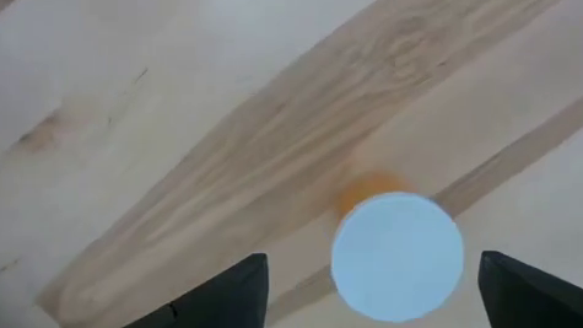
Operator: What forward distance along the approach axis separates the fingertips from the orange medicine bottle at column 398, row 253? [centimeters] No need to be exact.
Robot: 2 cm
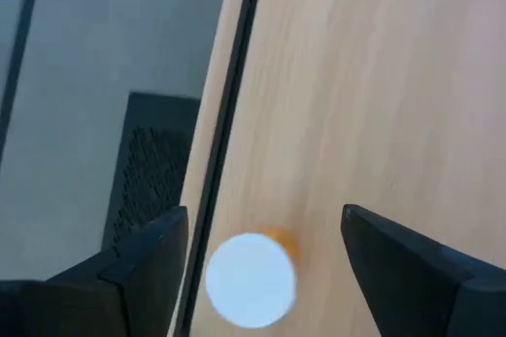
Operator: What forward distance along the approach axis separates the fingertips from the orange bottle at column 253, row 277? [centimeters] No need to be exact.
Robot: 3 cm
